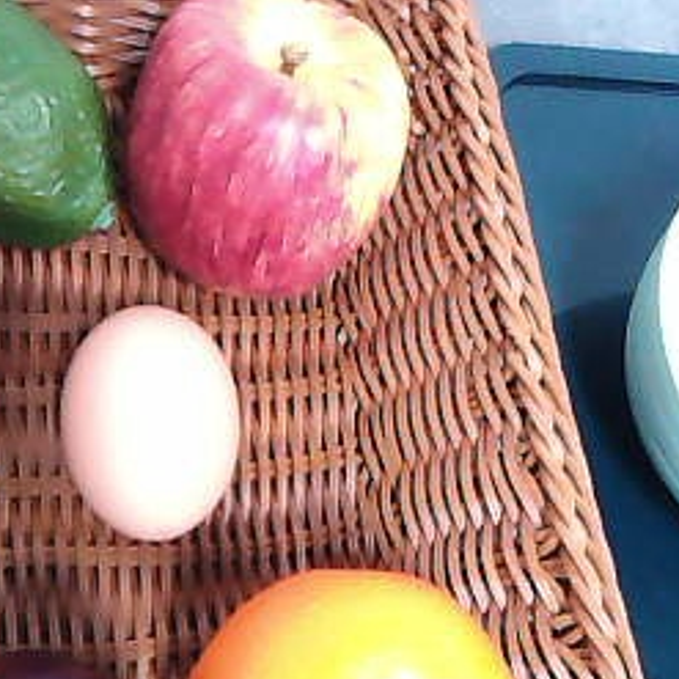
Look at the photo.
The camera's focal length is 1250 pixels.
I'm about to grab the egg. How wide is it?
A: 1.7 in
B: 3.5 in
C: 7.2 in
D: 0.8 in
A
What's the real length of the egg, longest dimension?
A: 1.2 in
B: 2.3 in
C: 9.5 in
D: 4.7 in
B
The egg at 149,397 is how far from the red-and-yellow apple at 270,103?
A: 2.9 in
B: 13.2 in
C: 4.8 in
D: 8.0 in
A
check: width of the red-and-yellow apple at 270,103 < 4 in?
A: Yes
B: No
A
